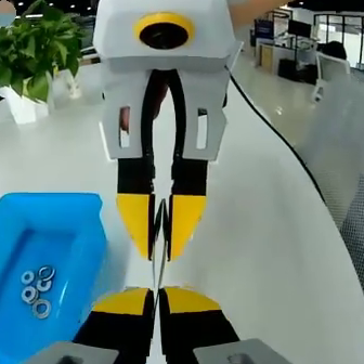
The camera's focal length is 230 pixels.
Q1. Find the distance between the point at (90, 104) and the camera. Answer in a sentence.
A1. The point at (90, 104) is at a depth of 58.9 cm.

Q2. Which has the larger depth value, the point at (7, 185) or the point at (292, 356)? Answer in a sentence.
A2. Of the two, the point at (7, 185) and the point at (292, 356), the farther is the point at (7, 185).

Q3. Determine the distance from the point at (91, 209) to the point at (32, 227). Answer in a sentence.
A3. As the crow flies, the point at (91, 209) to the point at (32, 227) is 10.2 cm.

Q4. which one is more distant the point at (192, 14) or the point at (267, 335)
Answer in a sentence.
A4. Ranking the point at (192, 14) and the point at (267, 335) by depth, the farther comes out as the point at (267, 335).

